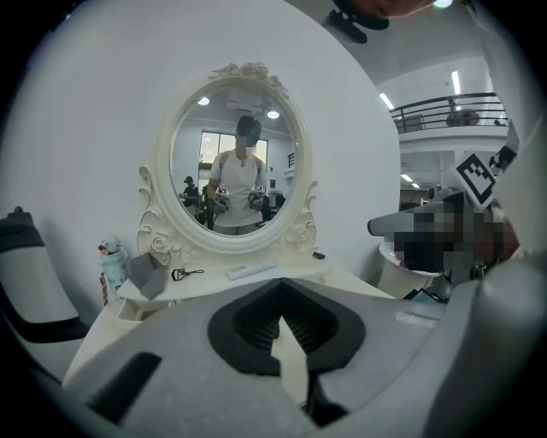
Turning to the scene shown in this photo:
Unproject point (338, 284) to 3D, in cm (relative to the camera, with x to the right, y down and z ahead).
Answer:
(25.3, 28.1, 47.7)

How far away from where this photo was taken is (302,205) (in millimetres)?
507

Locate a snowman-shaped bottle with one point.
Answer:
[110, 260]

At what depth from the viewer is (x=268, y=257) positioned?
476 mm

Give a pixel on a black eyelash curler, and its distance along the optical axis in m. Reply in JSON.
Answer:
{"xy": [184, 275], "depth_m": 0.317}

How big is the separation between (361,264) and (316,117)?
39.80 inches

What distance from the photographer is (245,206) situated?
46.3 centimetres

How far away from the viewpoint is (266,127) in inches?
17.39

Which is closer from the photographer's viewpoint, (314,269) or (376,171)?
(314,269)

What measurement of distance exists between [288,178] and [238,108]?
0.333 m

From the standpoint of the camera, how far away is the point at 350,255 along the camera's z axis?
748mm

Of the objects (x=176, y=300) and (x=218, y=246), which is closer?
(x=176, y=300)

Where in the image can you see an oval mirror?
(234, 172)

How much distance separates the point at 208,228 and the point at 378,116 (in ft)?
4.720

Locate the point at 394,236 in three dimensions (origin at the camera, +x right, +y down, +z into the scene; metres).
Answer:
(0.149, 0.025, 0.131)

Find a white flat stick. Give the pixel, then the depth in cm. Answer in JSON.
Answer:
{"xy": [252, 271], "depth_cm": 38.9}

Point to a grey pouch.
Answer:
(146, 273)

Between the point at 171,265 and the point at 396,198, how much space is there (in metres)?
1.804

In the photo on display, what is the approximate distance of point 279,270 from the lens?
16.71 inches

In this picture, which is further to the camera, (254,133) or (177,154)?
(254,133)

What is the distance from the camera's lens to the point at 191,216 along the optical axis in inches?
14.60

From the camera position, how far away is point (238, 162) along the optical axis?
1.409 feet
